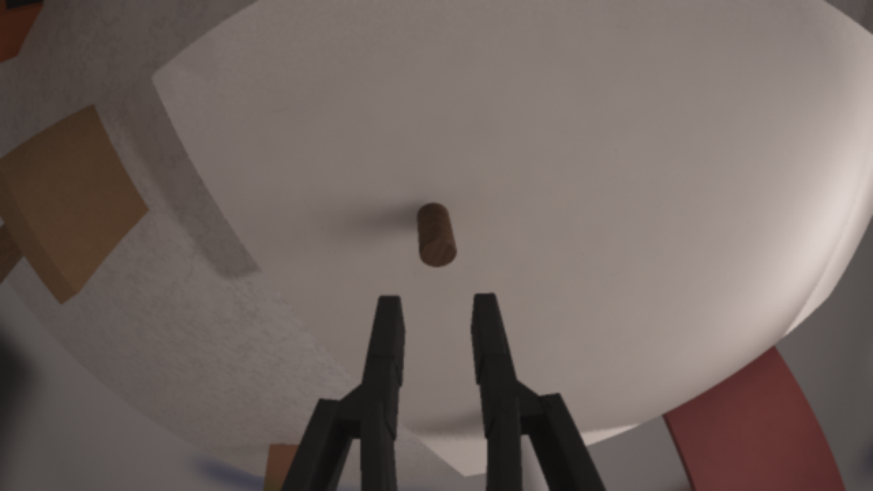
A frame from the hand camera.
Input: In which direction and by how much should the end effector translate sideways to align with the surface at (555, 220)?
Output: 3.7 inches to the right
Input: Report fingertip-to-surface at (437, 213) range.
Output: 3.4 inches
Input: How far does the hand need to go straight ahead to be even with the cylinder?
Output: 2.3 inches
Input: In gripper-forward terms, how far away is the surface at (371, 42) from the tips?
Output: 4.0 inches
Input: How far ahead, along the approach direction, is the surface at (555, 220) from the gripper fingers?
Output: 4.2 inches
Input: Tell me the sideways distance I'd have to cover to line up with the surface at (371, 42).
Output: 1.4 inches to the left
